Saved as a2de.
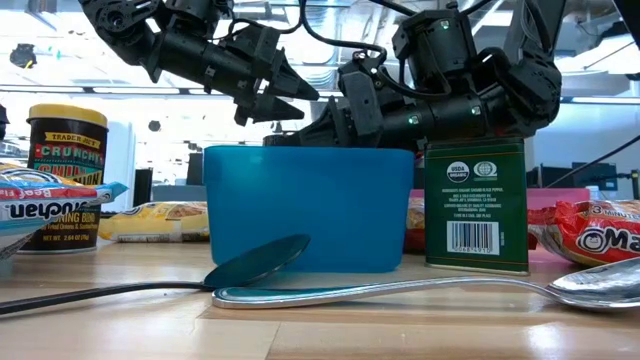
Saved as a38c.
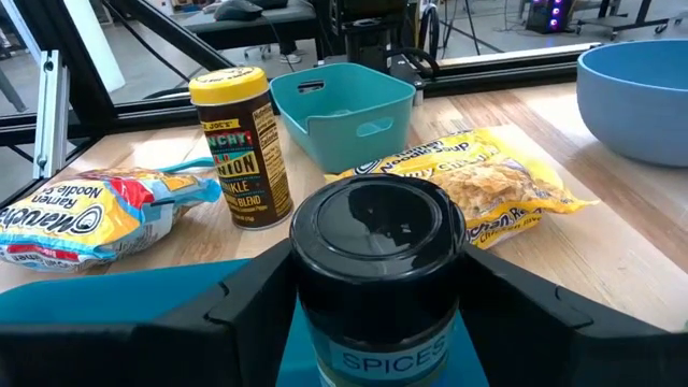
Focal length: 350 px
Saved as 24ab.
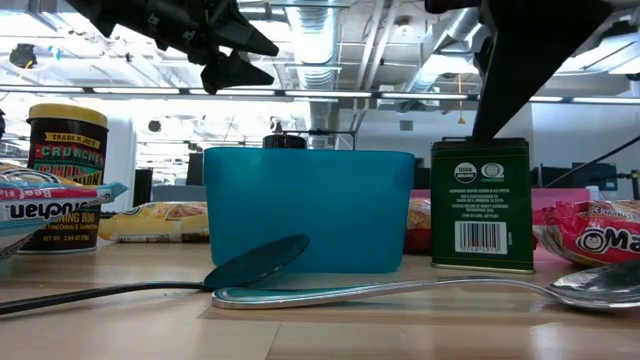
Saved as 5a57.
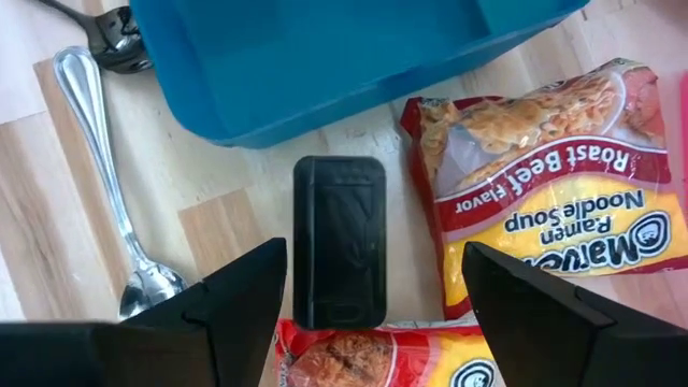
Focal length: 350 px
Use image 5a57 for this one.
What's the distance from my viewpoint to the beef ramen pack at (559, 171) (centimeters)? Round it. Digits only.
16

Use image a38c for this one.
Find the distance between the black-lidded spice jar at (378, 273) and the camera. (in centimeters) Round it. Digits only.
8

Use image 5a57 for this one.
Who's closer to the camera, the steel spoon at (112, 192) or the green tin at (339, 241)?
green tin

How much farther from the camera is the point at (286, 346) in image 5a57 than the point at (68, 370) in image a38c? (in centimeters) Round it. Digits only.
12

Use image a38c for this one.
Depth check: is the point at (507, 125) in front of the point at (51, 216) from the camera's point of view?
no

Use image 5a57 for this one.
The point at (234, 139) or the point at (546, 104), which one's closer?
point at (234, 139)

